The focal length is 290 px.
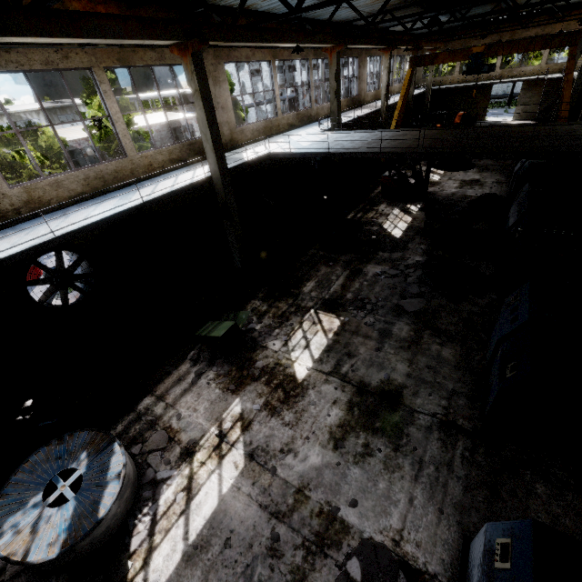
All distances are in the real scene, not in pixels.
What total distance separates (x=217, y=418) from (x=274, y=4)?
57.6ft

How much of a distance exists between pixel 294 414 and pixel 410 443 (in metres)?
2.63

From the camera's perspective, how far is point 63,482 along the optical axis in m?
5.35

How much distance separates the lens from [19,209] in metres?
8.46

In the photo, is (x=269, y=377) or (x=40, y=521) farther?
(x=269, y=377)

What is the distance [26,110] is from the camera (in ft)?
129

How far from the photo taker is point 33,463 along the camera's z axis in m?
5.54

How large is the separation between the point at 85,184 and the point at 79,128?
28.8m

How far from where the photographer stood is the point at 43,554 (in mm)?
4586

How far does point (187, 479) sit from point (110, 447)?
5.53 ft

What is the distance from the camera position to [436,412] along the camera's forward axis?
668cm

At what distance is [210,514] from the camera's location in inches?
219

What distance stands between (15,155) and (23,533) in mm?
29956

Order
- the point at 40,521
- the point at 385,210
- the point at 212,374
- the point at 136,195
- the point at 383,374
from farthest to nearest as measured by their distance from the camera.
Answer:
the point at 385,210 → the point at 136,195 → the point at 212,374 → the point at 383,374 → the point at 40,521

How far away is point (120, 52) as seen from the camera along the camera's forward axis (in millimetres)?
9664

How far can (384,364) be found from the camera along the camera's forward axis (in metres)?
7.94

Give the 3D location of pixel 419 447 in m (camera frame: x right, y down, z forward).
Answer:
(2.70, 3.29, 6.10)

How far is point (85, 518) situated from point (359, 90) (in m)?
30.7

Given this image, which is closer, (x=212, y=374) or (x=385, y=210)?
(x=212, y=374)

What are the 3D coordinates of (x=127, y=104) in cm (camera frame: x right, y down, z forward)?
(-1383, -1583, 2466)

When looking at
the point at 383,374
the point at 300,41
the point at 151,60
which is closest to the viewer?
the point at 383,374

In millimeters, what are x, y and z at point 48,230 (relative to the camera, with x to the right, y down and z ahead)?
(-6448, -1609, 7742)

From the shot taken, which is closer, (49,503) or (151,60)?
(49,503)
